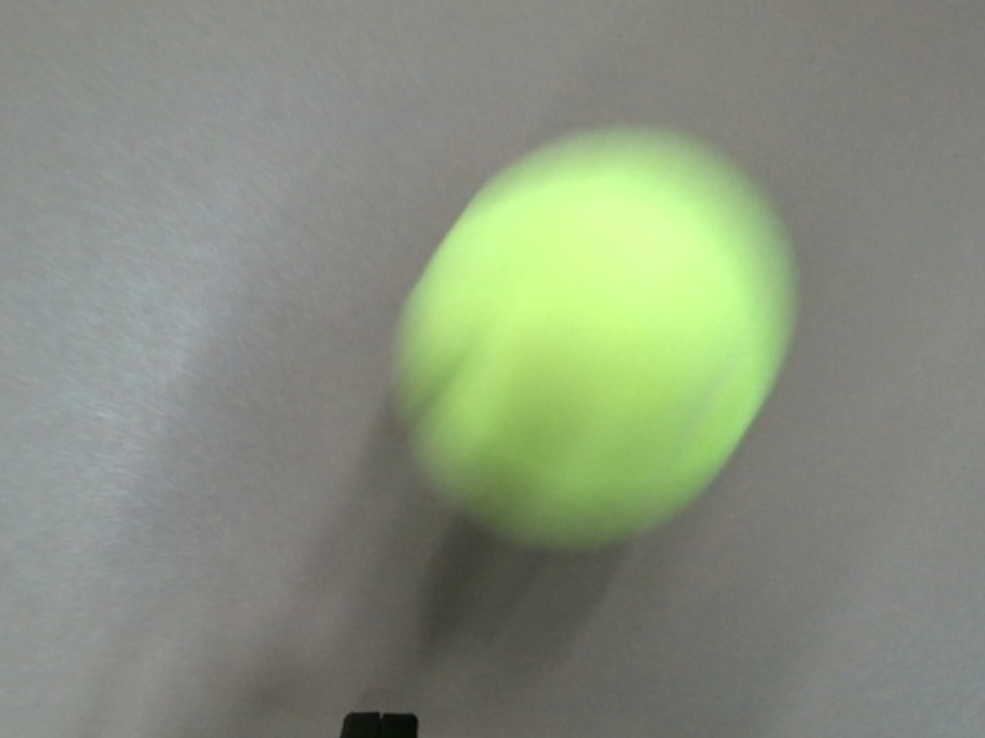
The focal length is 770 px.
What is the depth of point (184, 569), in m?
0.192
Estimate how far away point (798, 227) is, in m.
0.192
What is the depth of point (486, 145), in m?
0.183
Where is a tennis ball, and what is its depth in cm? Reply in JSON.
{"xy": [599, 326], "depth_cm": 18.3}
